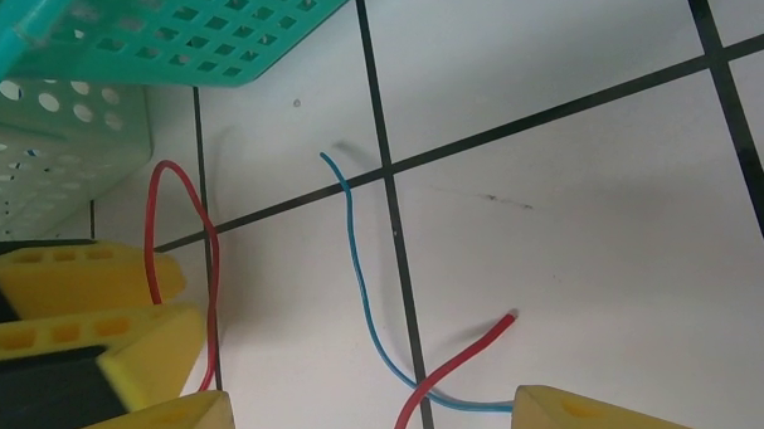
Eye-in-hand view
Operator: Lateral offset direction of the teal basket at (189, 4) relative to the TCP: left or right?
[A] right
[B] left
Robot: [B]
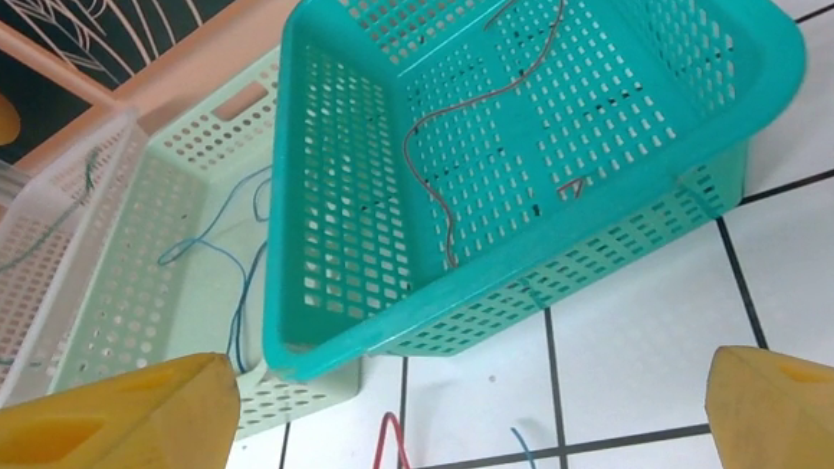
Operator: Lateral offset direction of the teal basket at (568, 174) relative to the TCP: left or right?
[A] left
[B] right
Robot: [B]
